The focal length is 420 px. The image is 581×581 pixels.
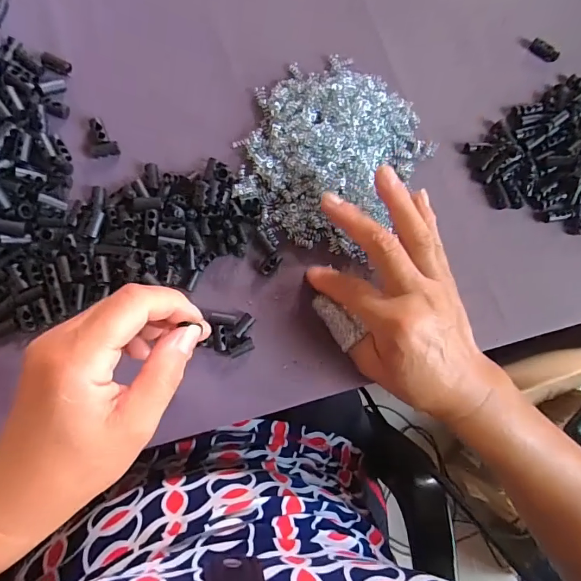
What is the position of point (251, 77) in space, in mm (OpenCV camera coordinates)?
(-30, -163, 323)

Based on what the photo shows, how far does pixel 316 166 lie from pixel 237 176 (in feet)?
0.193

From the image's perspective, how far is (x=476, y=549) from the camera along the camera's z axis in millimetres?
847

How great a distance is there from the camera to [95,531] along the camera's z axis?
272 millimetres

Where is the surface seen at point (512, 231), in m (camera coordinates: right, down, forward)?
(0.181, -0.049, 0.345)

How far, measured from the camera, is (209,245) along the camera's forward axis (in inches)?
11.89

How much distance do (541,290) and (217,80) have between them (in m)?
0.306

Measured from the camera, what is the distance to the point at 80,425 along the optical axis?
0.185 meters

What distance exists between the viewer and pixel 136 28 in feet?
1.043

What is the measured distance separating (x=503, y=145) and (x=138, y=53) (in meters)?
0.293

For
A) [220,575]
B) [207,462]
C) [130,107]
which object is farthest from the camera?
[207,462]

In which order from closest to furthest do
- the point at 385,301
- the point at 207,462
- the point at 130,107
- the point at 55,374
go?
1. the point at 55,374
2. the point at 385,301
3. the point at 130,107
4. the point at 207,462

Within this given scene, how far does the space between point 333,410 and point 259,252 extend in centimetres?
19.6

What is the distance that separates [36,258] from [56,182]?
0.054 metres

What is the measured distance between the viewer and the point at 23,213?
10.91 inches

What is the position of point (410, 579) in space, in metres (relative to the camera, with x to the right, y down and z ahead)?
(0.065, 0.157, 0.229)

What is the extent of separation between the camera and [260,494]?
0.295m

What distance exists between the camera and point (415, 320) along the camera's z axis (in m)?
0.252

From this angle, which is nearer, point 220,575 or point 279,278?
point 220,575

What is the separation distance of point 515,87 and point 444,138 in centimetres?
8.3

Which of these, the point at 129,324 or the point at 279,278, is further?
the point at 279,278

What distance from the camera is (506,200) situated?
34.3cm

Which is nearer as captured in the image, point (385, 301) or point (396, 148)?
point (385, 301)
